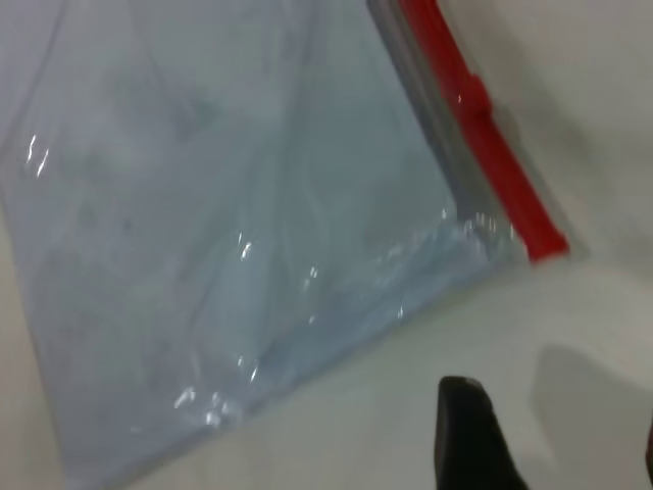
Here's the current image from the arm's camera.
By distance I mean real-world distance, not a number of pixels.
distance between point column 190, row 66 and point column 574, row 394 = 7.9 inches
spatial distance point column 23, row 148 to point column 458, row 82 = 9.1 inches
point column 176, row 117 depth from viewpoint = 10.9 inches
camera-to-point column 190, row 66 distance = 10.8 inches
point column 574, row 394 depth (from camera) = 7.3 inches
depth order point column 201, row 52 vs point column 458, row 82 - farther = Point column 201, row 52
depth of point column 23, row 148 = 12.7 inches
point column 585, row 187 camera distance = 7.4 inches
